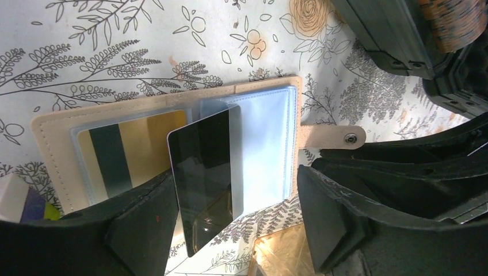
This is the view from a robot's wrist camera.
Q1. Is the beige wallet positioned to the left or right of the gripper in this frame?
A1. right

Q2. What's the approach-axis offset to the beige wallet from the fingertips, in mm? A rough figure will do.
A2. 50 mm

